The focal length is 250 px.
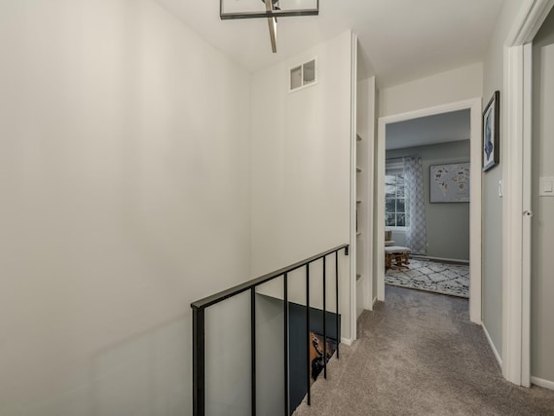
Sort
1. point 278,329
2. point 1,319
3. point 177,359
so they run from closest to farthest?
point 1,319, point 177,359, point 278,329

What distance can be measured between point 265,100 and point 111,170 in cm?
159

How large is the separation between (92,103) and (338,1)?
5.60 feet

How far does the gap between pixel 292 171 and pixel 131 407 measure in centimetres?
206

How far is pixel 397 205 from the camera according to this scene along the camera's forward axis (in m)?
5.59

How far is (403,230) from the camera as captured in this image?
541 cm

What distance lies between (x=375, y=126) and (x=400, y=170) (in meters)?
3.23

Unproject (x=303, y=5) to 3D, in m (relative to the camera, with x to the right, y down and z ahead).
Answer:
(0.18, -1.40, 1.72)

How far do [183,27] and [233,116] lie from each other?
77 cm

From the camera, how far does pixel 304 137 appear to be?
2.22 meters

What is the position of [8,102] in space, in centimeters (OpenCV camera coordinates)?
(-125, -49, 117)

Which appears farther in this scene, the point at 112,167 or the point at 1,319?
the point at 112,167

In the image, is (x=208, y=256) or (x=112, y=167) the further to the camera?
(x=208, y=256)

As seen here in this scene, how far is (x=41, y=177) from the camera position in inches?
49.6

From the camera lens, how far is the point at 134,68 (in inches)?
65.0

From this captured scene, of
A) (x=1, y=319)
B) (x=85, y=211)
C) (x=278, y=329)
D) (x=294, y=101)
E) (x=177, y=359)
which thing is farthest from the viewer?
(x=278, y=329)

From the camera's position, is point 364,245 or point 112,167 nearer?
point 112,167

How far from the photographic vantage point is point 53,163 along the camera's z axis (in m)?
1.30

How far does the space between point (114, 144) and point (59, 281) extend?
82cm

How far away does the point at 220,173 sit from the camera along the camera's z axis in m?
2.30

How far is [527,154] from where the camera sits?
4.58 ft

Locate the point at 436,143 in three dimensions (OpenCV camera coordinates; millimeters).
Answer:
(3222, -1298, 5011)

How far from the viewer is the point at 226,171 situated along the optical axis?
2366 millimetres
